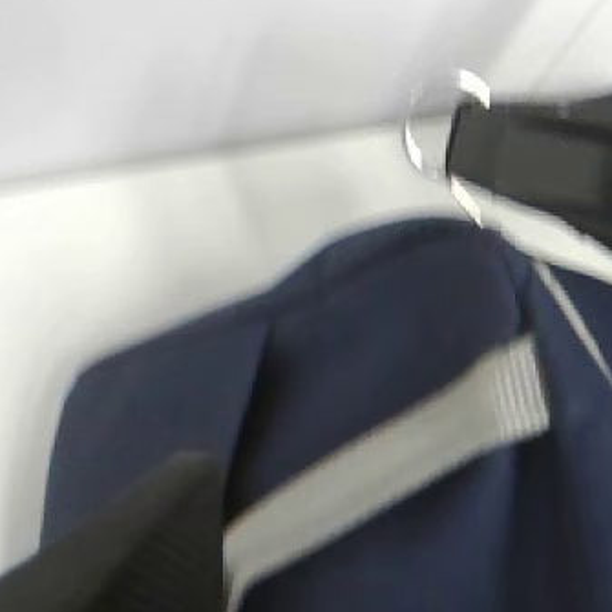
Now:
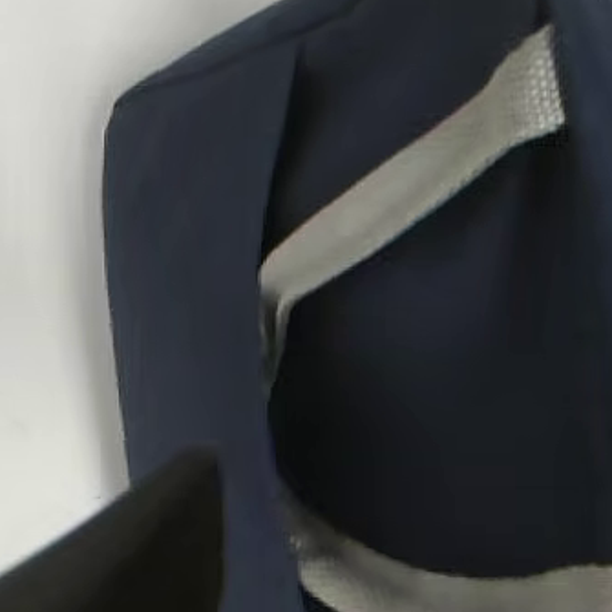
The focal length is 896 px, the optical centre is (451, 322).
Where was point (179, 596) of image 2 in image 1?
on the gripper
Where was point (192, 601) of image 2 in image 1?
on the gripper
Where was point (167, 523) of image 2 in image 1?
on the gripper
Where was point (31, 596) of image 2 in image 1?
on the gripper
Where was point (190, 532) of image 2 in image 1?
on the gripper
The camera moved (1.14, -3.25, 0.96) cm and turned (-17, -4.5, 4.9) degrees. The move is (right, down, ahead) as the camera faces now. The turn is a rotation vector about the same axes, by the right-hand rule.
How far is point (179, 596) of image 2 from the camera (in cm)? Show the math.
Same point in image 1: it moves with the camera, so can't triangulate
Depth by eye ~ 10.4 cm
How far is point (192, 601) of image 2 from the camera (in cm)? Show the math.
Same point in image 1: it moves with the camera, so can't triangulate
Depth by eye ~ 10.9 cm
